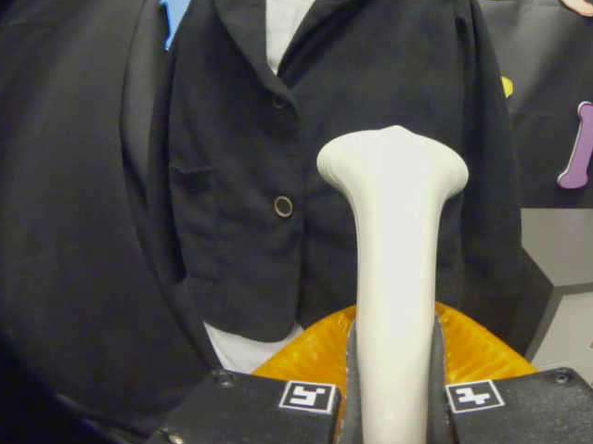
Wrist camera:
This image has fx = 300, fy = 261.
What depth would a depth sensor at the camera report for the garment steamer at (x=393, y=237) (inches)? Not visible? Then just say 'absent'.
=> roughly 4.8 inches
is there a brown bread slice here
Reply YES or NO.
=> NO
